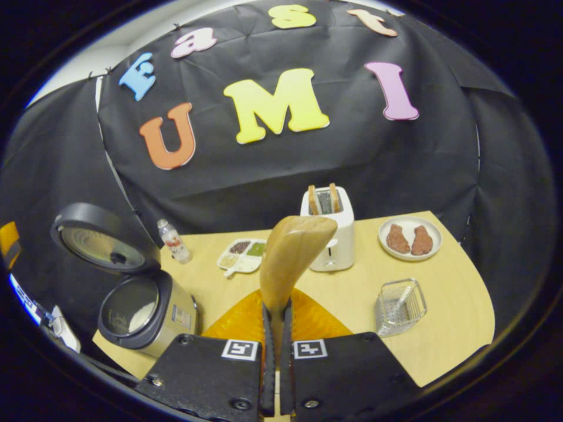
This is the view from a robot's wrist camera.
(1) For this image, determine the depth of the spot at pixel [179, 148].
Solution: 69.1 cm.
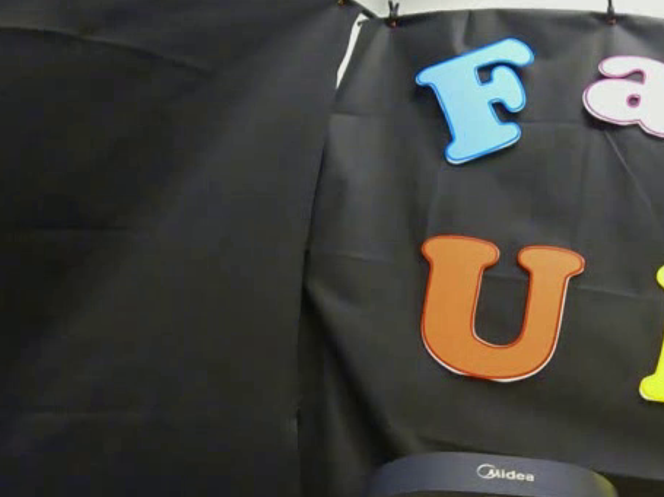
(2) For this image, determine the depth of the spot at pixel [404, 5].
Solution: 113.4 cm.
